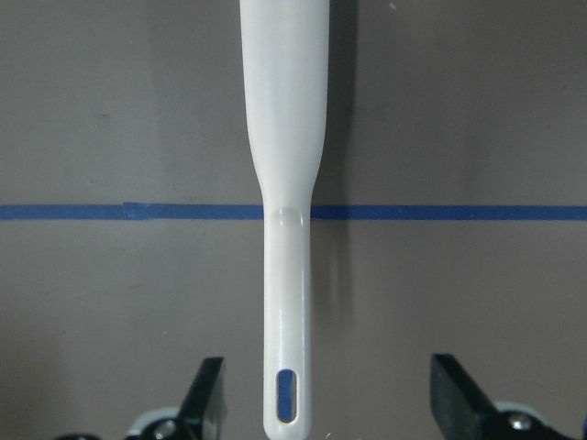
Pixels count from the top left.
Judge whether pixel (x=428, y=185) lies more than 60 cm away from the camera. No
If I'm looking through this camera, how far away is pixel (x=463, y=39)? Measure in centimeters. 23.9
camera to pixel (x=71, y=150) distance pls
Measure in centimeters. 25.2
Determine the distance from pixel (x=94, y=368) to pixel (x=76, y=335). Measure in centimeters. 2.9
